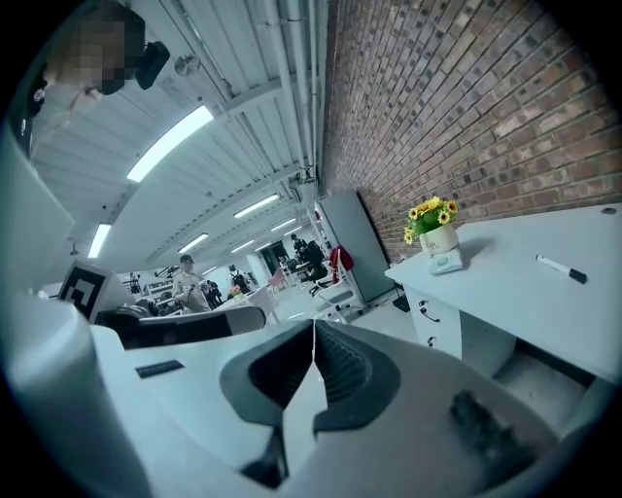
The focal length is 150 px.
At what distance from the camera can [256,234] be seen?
13.151 feet

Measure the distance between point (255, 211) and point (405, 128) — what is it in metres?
3.818

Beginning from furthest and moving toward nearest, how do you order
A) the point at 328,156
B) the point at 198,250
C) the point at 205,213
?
1. the point at 198,250
2. the point at 205,213
3. the point at 328,156

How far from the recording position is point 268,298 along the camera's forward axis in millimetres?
2006

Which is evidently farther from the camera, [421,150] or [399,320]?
[399,320]

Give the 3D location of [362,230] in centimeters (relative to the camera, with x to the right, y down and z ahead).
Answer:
(62.2, -25.4, 184.5)

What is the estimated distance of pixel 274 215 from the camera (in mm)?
3998

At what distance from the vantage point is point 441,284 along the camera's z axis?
1.081ft

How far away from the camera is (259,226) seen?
3.999 meters

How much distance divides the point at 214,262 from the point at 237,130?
3713 mm

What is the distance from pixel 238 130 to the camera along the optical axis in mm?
1610

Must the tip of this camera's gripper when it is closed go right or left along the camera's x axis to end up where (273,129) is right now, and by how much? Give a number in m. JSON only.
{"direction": "left", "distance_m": 0.646}

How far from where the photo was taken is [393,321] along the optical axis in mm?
1263

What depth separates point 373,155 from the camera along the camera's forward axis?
1.171 meters

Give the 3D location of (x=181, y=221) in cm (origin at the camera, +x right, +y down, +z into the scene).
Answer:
(-324.1, -68.6, 280.1)

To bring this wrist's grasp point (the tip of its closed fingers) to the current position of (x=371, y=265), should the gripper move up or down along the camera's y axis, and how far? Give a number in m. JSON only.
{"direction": "down", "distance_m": 0.150}

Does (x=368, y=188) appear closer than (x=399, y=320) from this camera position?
No

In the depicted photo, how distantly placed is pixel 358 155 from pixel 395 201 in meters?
0.674

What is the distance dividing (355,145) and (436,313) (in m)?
1.651

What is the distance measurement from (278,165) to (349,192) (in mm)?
1940

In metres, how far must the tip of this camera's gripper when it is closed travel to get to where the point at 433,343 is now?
0.738

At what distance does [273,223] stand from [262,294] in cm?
256.4

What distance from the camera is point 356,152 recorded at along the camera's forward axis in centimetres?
141.1

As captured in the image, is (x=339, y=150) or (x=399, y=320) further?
(x=339, y=150)

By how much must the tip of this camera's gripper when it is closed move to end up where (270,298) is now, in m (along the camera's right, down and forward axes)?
(-0.651, 0.667, 1.961)

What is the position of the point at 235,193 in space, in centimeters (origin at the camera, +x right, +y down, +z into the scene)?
(-184.7, -131.5, 305.2)

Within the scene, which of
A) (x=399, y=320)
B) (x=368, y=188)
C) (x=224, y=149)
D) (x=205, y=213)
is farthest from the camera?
(x=205, y=213)
